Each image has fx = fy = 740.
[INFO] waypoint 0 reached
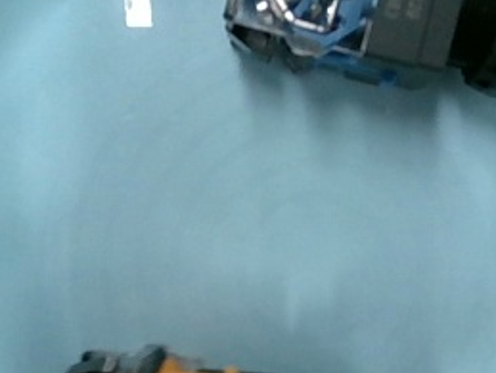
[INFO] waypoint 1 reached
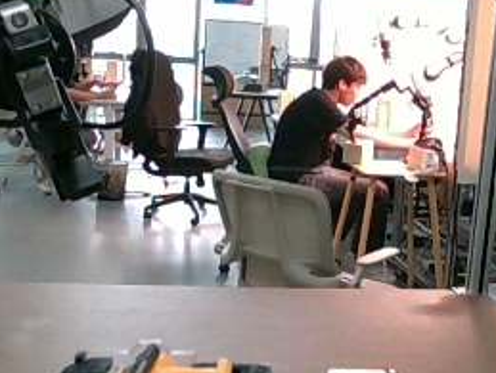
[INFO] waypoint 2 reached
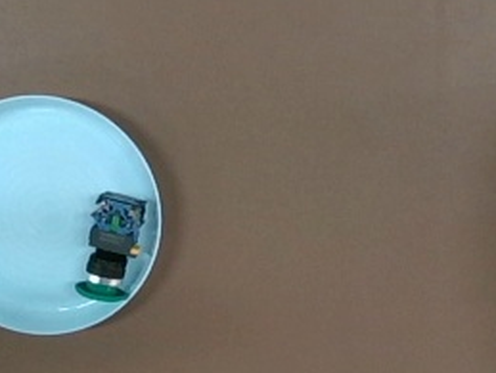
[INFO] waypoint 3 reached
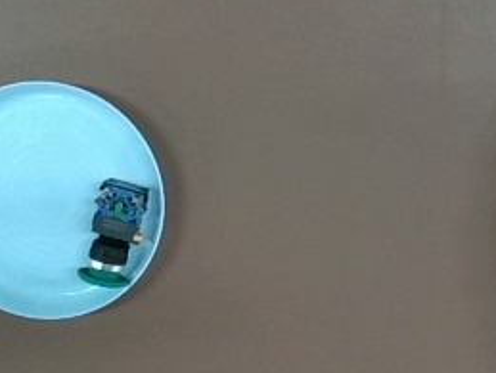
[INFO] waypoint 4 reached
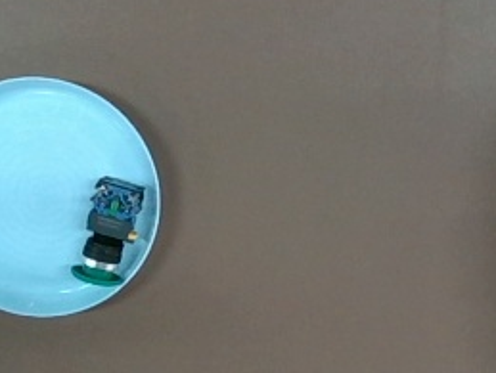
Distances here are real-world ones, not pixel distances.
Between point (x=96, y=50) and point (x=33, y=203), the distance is 12.9 centimeters.
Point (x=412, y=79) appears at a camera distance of 56.1 centimeters.
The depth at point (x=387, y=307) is 58.9 centimeters.
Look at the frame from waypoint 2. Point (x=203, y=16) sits 55.5 centimeters from the camera.
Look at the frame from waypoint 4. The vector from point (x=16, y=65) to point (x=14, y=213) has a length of 11.4 centimeters.
